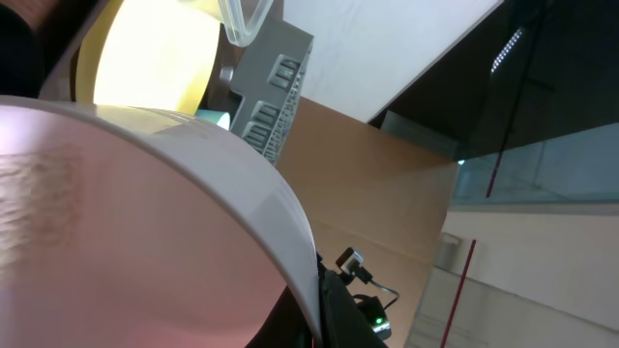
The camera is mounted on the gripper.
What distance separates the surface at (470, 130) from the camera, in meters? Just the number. 1.056
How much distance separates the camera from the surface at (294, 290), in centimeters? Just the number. 6.6
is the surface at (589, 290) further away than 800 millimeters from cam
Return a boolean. true
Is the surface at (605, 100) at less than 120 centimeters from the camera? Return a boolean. true
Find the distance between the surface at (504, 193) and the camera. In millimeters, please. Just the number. 2443
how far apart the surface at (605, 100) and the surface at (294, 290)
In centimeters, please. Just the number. 96.5
